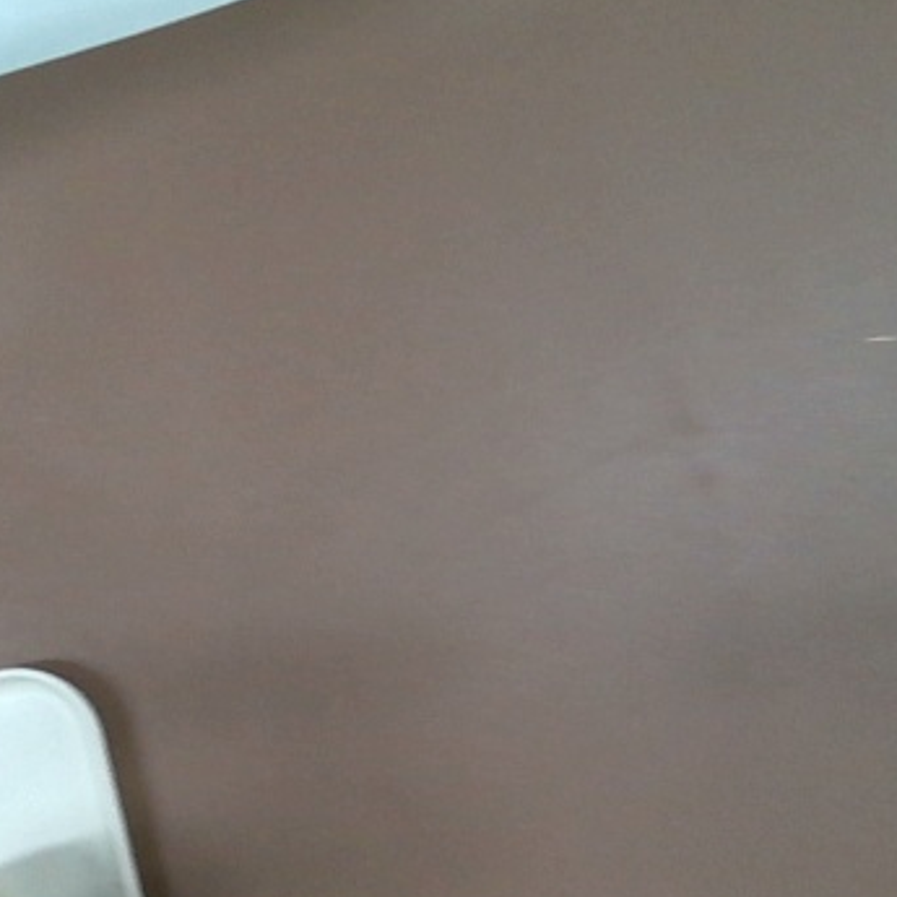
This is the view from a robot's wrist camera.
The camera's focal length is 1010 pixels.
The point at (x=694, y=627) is 0 mm above the table.
